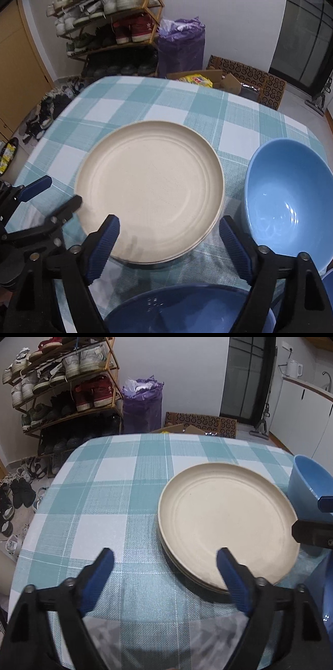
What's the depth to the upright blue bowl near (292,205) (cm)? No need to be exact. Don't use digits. Nineteen centimetres
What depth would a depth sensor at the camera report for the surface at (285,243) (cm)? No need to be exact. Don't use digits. Sixteen centimetres
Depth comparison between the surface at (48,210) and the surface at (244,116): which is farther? The surface at (244,116)
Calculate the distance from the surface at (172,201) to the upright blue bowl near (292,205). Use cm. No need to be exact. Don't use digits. Nineteen centimetres
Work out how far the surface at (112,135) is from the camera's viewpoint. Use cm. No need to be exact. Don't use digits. Twenty-three centimetres
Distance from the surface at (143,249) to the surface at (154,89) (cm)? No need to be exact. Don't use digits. Thirty-four centimetres
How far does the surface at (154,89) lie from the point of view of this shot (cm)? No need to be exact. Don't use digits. Thirty-five centimetres
